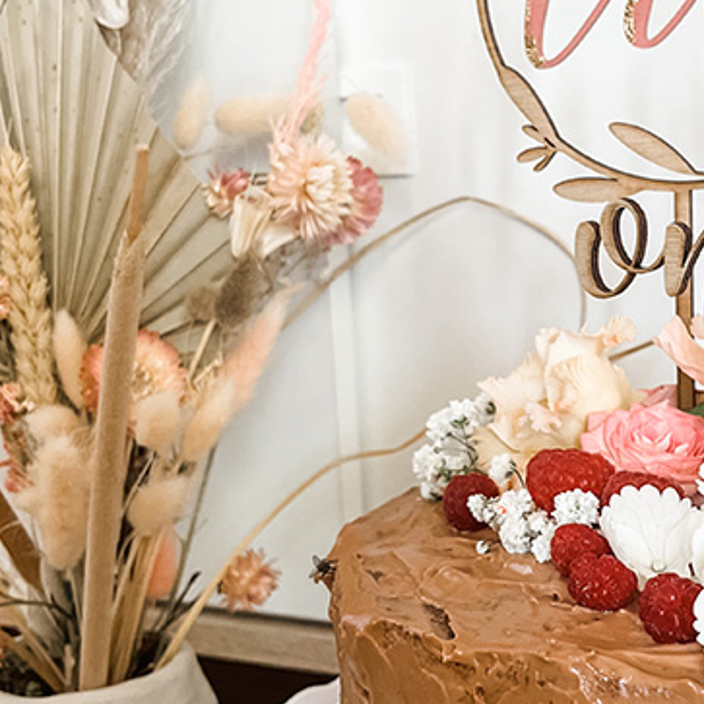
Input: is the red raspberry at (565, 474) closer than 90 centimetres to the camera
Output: yes
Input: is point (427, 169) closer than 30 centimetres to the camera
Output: no
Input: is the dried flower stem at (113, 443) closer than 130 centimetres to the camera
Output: yes
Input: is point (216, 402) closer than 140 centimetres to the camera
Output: yes
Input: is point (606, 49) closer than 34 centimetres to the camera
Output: no
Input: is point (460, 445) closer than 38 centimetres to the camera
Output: no
